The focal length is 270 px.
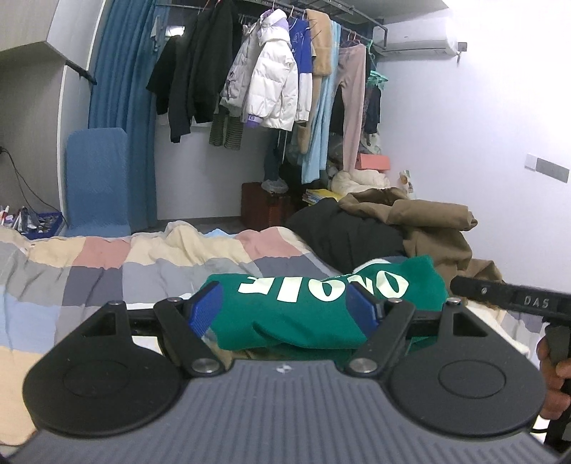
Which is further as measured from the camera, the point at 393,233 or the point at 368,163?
the point at 368,163

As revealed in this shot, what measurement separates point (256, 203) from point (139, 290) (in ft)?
6.229

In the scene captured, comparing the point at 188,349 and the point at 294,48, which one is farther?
the point at 294,48

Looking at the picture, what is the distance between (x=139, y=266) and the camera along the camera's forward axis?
24.72 inches

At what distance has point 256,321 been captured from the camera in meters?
0.345

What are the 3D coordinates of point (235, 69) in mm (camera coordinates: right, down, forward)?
(-337, -1031, 1516)

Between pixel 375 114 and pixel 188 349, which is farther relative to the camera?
pixel 375 114

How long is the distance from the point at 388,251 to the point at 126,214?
1.345 metres

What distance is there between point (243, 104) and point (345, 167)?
0.834m

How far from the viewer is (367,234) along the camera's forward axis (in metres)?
0.721

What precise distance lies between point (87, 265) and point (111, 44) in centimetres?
194.4

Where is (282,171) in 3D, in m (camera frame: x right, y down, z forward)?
(-0.037, -0.495, 2.406)

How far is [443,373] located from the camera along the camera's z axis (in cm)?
5.0

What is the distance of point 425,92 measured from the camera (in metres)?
1.862

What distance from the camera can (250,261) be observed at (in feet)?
2.553

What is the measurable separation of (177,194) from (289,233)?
1.769 meters

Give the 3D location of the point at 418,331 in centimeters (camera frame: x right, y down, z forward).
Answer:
(4.9, 3.9, 8.5)

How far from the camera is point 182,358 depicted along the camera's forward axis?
0.062 m

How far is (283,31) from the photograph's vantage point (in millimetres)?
1249

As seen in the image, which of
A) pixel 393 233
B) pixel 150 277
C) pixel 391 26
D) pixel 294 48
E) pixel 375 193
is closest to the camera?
pixel 150 277

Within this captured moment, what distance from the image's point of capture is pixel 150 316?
8.7 centimetres

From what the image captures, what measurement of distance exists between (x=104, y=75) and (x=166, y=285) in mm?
1981

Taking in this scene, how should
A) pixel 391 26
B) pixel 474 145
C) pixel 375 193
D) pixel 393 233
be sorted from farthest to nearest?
pixel 391 26
pixel 474 145
pixel 375 193
pixel 393 233
